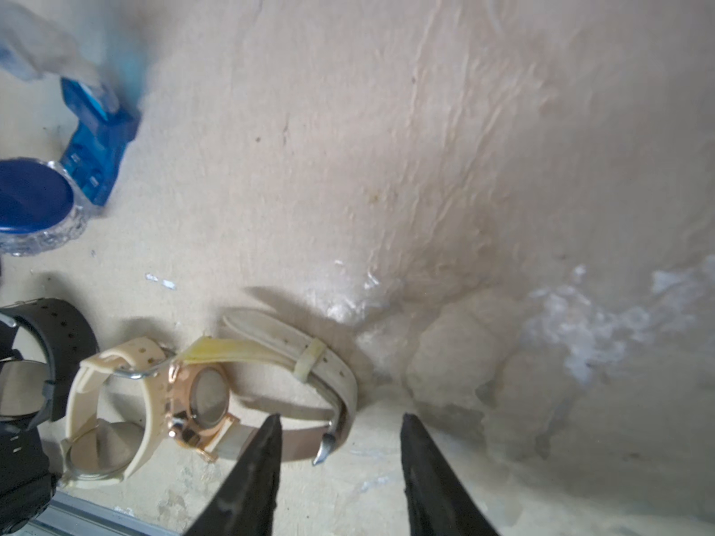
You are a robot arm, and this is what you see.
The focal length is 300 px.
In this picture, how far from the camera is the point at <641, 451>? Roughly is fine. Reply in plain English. I'd estimate 4 in.
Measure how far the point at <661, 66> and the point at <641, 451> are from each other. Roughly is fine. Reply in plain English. About 4 in apart.
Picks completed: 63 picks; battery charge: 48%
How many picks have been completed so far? 63 picks have been completed.
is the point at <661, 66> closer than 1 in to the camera no
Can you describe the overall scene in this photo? A pale, worn surface with stains and shiny patches fills most of the view. Some strapped items that look like wristwatches lie along the lower left, with clear and blue plastic items above them. Two dark gripper tips reach in from the bottom edge.
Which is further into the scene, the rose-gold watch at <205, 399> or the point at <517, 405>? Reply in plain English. The rose-gold watch at <205, 399>, by depth.
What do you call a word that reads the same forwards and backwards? A palindrome.
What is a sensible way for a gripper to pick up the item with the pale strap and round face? Gently by the strap, avoiding the face.
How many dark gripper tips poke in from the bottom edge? Two.
